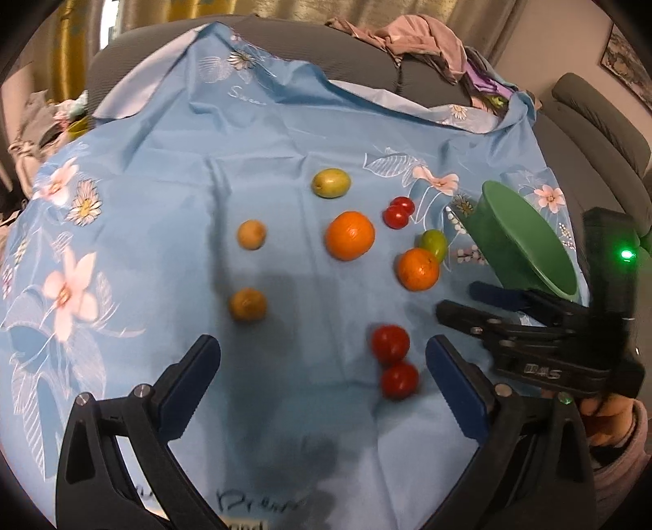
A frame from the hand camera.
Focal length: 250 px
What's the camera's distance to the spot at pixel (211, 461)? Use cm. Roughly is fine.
11cm
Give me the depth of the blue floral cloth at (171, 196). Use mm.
198mm
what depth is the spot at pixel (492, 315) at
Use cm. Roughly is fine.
14cm
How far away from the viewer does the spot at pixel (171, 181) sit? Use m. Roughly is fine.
0.21m
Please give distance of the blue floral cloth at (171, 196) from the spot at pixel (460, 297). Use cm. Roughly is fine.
31cm
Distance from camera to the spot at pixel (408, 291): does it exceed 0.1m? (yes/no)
Yes
